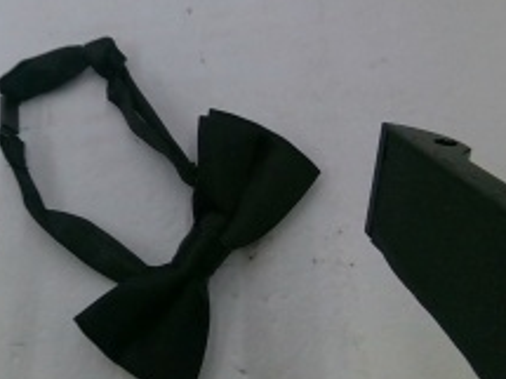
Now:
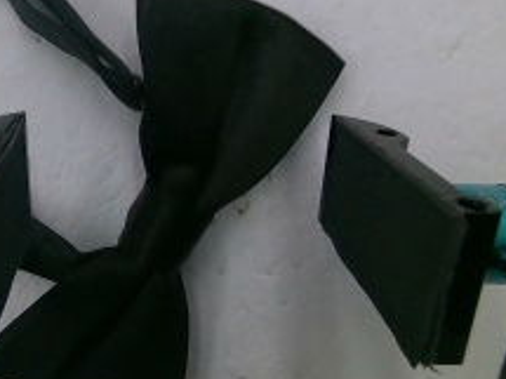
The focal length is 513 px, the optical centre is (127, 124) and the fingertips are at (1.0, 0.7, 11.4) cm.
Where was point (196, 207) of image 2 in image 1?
[221, 242]
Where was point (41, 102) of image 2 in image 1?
[134, 177]
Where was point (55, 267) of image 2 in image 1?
[122, 273]
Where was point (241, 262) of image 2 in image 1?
[247, 291]
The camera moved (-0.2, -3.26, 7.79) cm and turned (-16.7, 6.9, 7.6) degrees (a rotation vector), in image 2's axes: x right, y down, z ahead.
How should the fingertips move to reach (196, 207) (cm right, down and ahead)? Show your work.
In image 1: (221, 242)
Lens distortion: small
With the camera's turn undone = (221, 242) rotated by (16.7, -6.9, -7.6) degrees = (161, 81)
Parallax in y = 81 - 207 = -126 px
Pixels from centre = 81 - 124 = -43 px
Depth = (focal length × move down - pixels from centre × move ahead) / parallax = (513 × (-3.26) - (-43) × 7.79) / (-126) = (-1672.38 - (-334.97)) / (-126) = -1337.41 / (-126) = 10.6 cm
Right of the camera = (x - centre x) × depth / focal length = (196 - 127) × 10.6 / 513 = 1.4 cm
Down from the camera = (y - centre y) × depth / focal length = (207 - 124) × 10.6 / 513 = 1.7 cm
Offset = (right, down, depth) - fingertips = (1.4, 1.7, 10.6) - (1.0, 0.7, 11.4) = (0.4, 1.0, -0.8) cm
If I closed now, would that point be between the fingertips? yes
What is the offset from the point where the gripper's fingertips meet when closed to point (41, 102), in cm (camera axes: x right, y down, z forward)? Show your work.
In image 1: (134, 177)
Lens distortion: small
With the camera's turn undone = (134, 177) rotated by (16.7, -6.9, -7.6) degrees = (68, 29)
Parallax in y = 29 - 102 = -73 px
Pixels from centre = 29 - 124 = -95 px
Depth = (focal length × move down - pixels from centre × move ahead) / parallax = (513 × (-3.26) - (-95) × 7.79) / (-73) = (-1672.38 - (-740.05)) / (-73) = -932.33 / (-73) = 12.8 cm
Right of the camera = (x - centre x) × depth / focal length = (41 - 127) × 12.8 / 513 = -2.1 cm
Down from the camera = (y - centre y) × depth / focal length = (102 - 124) × 12.8 / 513 = -0.5 cm
Offset = (right, down, depth) - fingertips = (-2.1, -0.5, 12.8) - (1.0, 0.7, 11.4) = (-3.1, -1.2, 1.4) cm
If I closed now, would that point be between the fingertips? no
